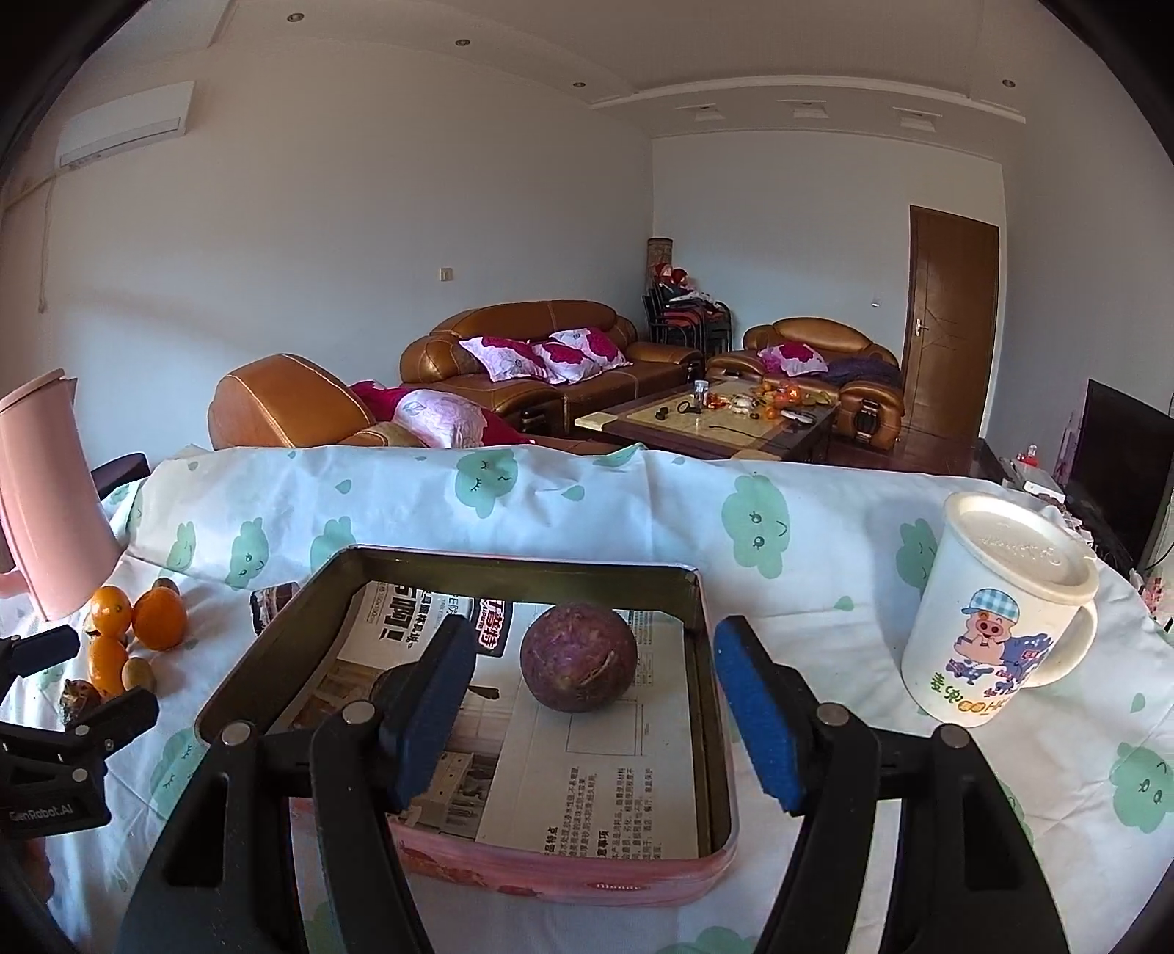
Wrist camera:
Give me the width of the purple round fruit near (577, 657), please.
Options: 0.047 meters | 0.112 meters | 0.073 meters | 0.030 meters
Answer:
0.047 meters
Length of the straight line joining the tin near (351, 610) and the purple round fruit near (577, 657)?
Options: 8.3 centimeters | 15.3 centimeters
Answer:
15.3 centimeters
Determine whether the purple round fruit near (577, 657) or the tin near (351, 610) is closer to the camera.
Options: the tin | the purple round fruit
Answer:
the purple round fruit
